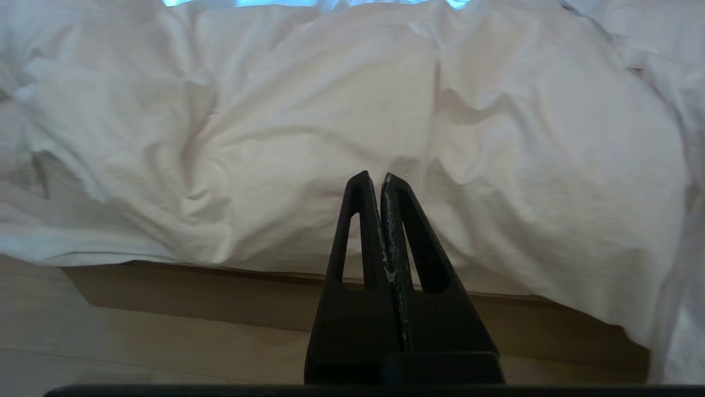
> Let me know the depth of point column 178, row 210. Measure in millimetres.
332 mm.
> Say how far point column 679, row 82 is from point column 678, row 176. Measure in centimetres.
9.7 cm.
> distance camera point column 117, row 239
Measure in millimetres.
613 mm.
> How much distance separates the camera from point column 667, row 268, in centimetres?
37.2 cm.
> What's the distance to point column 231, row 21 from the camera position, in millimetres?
579 mm.
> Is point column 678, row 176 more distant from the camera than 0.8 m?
No.
